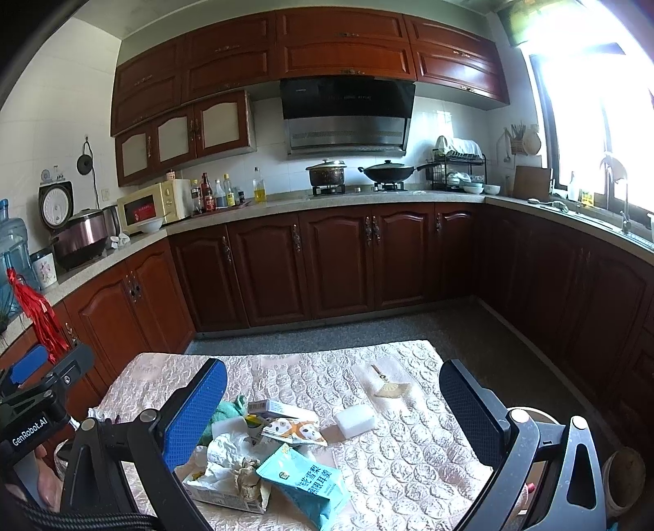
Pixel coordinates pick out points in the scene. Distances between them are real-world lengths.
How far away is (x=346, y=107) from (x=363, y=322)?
1.478 metres

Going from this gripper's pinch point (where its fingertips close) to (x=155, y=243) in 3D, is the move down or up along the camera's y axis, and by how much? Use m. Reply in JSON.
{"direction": "up", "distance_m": 0.282}

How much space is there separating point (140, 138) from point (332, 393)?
2003 millimetres

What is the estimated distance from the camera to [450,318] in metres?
1.563

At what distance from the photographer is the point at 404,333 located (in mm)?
1495

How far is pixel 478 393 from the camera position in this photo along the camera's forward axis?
76mm

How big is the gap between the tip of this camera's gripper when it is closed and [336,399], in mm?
361

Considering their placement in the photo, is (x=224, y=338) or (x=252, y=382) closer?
(x=252, y=382)

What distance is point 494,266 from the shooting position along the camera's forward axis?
141.5 centimetres

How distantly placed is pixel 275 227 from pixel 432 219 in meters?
0.936

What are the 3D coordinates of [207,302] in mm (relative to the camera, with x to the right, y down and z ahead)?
(-759, 85, 1446)

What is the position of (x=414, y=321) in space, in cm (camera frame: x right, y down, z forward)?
(56.7, 22.1, 159.5)

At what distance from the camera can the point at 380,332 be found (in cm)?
152.4

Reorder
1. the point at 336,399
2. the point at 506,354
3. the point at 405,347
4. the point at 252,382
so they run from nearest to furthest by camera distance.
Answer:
the point at 336,399
the point at 252,382
the point at 405,347
the point at 506,354

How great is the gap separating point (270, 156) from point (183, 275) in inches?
40.93

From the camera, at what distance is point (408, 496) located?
0.237 m

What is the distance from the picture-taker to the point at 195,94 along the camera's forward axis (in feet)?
3.566

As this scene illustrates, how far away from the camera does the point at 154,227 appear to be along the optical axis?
1221mm

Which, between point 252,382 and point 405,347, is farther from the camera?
point 405,347

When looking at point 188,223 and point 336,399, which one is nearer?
point 336,399

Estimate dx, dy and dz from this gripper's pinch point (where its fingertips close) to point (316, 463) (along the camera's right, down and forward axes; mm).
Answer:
(-18, 196, 147)

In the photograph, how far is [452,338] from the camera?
4.534 ft

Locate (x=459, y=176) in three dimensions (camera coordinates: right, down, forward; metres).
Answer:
(1.021, -0.875, 1.637)

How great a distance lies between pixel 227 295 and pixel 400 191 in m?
1.250

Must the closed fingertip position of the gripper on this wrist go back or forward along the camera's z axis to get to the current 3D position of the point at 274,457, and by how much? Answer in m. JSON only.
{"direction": "forward", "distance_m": 0.132}

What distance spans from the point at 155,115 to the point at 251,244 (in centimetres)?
123.0

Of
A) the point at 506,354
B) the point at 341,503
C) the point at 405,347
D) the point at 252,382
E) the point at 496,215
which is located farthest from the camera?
the point at 496,215
